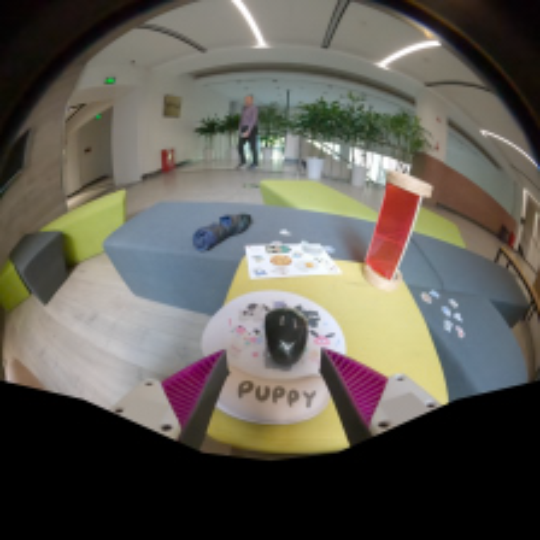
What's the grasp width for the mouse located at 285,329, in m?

0.056 m.

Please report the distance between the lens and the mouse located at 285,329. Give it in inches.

11.0 in.

